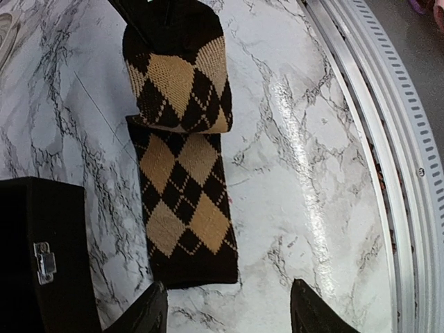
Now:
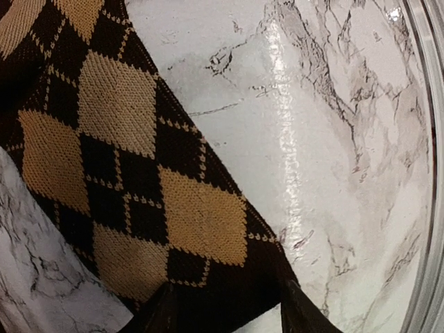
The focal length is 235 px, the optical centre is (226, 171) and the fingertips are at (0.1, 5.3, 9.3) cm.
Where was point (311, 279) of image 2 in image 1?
[302, 266]
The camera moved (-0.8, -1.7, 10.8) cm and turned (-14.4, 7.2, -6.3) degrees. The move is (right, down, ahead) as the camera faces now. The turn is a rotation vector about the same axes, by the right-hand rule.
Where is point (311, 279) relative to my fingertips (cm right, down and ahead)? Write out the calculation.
Same point in image 1: (302, 266)
Lens distortion: noticeable, but triangulation still works here
Corrected for the turn = (302, 266) rotated by (14.4, -7.2, 6.3) degrees = (260, 206)
Disparity in y = 206 - 279 = -73 px
Pixels from centre = 206 - 171 = 35 px
Depth = (focal length * move down - pixels from centre * move ahead) / disparity = (235 * (-1.7) - 35 * 10.8) / (-73) = (-399.5 - 378) / (-73) = -777.5 / (-73) = 10.7 cm
Right of the camera ~ 4.4 cm
Down from the camera ~ 5.6 cm
From the fingertips = (right, down, depth) - fingertips = (4.4, 5.6, 10.7) - (0.1, 5.3, 9.3) = (4.3, 0.3, 1.4) cm
Would closing now pinch that exact spot? maybe
